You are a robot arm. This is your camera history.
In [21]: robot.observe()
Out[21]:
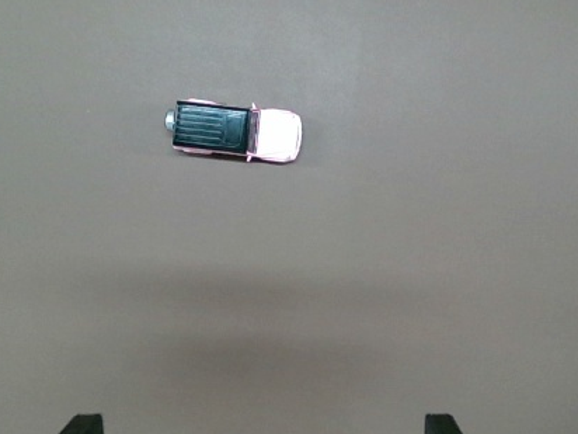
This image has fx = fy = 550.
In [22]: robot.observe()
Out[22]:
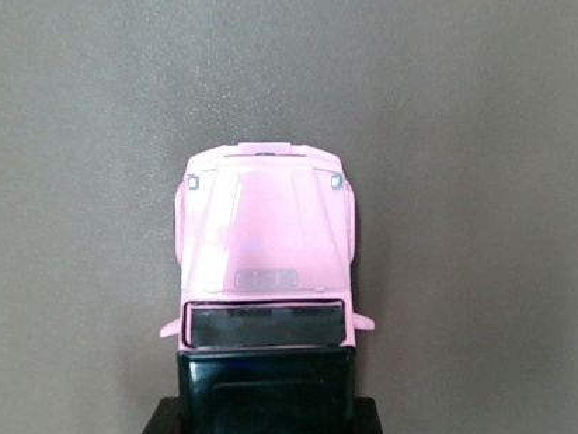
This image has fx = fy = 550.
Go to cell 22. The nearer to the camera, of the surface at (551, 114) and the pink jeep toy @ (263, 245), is the pink jeep toy @ (263, 245).
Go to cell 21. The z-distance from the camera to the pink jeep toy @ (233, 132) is 52.8 centimetres.
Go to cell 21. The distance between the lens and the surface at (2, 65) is 54.5 centimetres.
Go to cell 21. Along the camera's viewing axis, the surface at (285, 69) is 55.3 centimetres out.
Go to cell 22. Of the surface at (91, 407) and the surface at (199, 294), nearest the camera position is the surface at (199, 294).
